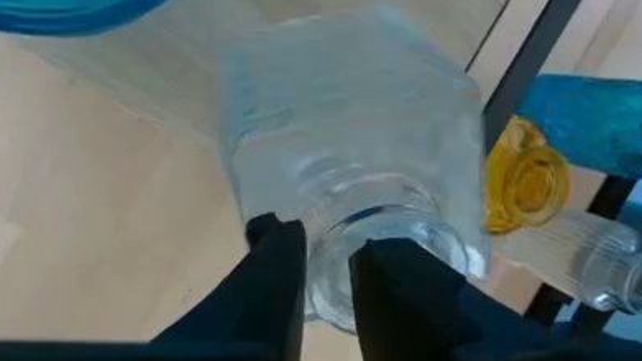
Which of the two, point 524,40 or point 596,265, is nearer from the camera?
point 524,40

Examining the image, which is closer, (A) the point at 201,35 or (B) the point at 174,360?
(B) the point at 174,360

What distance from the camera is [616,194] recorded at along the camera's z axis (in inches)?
18.68

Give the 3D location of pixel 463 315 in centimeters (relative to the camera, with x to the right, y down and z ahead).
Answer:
(1.7, 1.6, 6.7)

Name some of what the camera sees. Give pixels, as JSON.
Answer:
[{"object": "clear square glass vase", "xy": [360, 145]}]

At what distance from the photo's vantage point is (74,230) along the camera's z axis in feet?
0.996

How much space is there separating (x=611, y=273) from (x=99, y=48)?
11.45 inches

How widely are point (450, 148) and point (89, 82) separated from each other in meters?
0.110

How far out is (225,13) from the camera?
16.9 centimetres

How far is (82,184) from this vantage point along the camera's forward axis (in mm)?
299

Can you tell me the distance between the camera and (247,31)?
0.566 ft

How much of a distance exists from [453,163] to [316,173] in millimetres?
30

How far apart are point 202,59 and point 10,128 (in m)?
0.171

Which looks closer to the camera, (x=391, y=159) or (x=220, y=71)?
(x=391, y=159)

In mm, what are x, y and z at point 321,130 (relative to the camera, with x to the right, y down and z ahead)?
(0, -11, 115)

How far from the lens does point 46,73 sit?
27.7cm

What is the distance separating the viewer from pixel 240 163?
0.378 ft

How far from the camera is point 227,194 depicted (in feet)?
1.107
